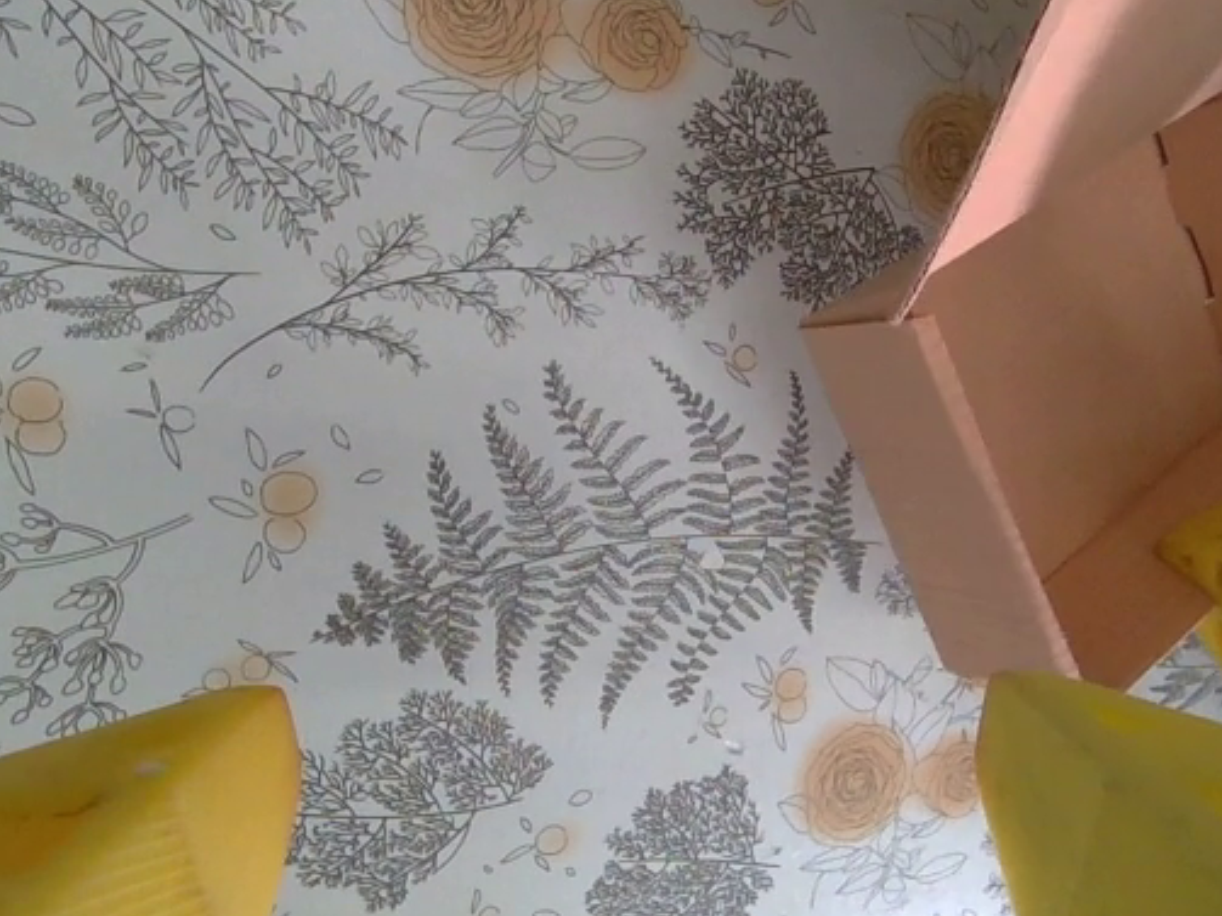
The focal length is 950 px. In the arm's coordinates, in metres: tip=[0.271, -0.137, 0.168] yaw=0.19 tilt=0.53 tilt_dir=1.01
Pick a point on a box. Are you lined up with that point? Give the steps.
Box: at (1099, 453)
Going straight down, the gripper lands at: (402, 480)
Gap right in the picture: about 0.185 m
Gap up in the picture: about 0.000 m
Picture right, in the arm's axes = (cos(yaw), sin(yaw)) = (cos(0.19), sin(0.19)) = (0.982, 0.189)
Picture up, in the arm's axes = (-sin(yaw), cos(yaw)) = (-0.189, 0.982)
Move = gap right * picture right + gap up * picture up = 0.185 * (0.982, 0.189) + 0.000 * (-0.189, 0.982) = (0.182, 0.035) m
Goal = tip + move = (0.271, -0.137) + (0.182, 0.035) = (0.453, -0.102) m
Length of the move = sqrt(0.182^2 + 0.035^2) = 0.185 m
Lined up (within 0.02 m)? 0.185 >= 0.02, so no
